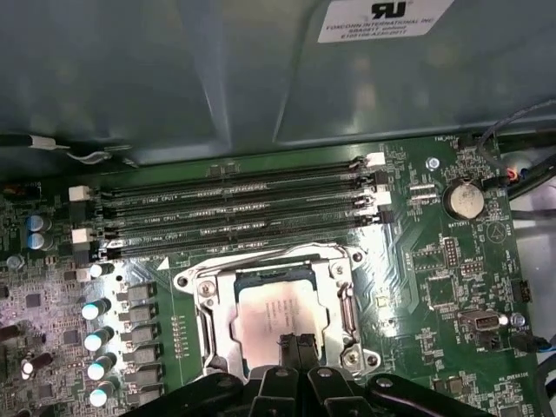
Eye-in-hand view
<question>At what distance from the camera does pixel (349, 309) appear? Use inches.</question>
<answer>7.1 in</answer>
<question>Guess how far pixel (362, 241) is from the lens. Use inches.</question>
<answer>7.5 in</answer>
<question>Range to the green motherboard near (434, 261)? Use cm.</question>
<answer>19.3 cm</answer>
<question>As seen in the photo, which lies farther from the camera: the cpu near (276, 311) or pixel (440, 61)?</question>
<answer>the cpu near (276, 311)</answer>
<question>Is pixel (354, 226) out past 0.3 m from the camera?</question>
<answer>no</answer>
